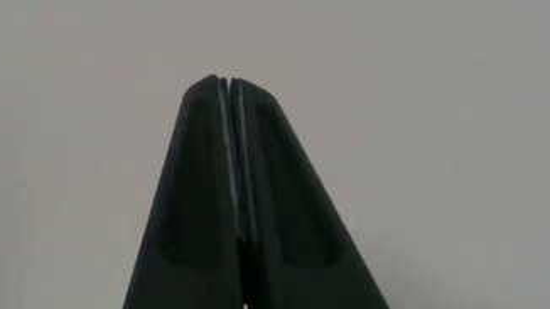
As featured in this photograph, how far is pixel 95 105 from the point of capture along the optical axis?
354mm

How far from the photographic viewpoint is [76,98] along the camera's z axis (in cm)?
35.6

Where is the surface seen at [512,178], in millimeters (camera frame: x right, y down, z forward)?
(141, 13, 363)

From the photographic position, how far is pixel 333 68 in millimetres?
397

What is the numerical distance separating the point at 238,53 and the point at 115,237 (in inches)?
6.37

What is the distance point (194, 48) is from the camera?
0.39 metres

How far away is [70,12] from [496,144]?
1.027ft

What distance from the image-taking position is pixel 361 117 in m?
0.38

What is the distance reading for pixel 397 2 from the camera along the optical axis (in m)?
0.44

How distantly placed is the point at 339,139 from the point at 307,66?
6.4cm

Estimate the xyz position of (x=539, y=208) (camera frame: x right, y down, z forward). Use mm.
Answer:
(152, 31, 353)

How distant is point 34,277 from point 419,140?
0.25m

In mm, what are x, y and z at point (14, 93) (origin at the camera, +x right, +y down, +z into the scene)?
(-177, -41, 351)

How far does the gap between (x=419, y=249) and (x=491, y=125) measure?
0.355 ft

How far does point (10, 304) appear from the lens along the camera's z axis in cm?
28.0

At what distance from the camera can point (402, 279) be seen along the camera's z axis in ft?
1.04

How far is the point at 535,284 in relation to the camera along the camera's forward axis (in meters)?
0.33

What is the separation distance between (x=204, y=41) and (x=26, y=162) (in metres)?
0.15
